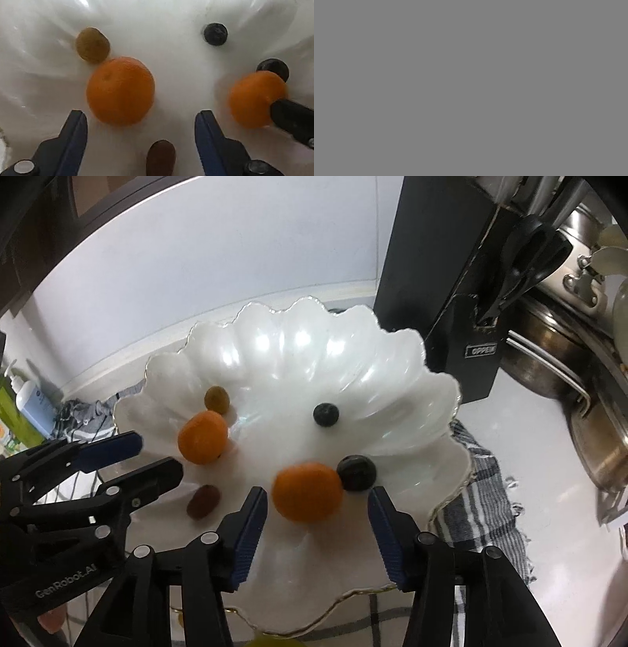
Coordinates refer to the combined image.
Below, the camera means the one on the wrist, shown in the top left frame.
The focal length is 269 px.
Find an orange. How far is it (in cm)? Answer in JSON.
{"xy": [120, 91], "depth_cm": 16.2}
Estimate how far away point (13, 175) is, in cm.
7.0
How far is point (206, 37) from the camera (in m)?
0.234
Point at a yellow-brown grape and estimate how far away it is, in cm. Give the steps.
Position in the image: (92, 45)
Endpoints: (81, 57), (103, 35)
Size in pixels = sqrt((103 - 81)^2 + (57 - 35)^2) = 31 px
Real size ≈ 2.4 cm
Depth = focal length * real size / size in pixels = 269 * 2.4 / 31 = 20.8 cm
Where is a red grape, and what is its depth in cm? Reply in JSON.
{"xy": [160, 163], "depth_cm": 15.9}
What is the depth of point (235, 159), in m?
0.082
